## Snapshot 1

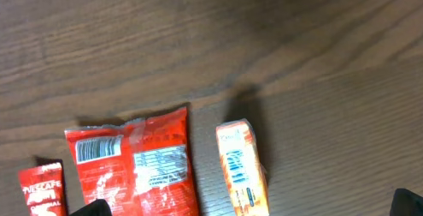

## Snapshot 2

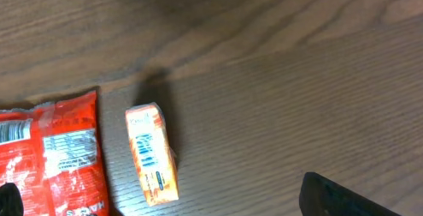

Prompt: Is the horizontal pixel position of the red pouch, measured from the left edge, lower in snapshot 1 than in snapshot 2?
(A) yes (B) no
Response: B

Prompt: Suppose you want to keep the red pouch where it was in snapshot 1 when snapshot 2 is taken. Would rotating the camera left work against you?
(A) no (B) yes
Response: A

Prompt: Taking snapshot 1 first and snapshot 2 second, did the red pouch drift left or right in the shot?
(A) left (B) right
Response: A

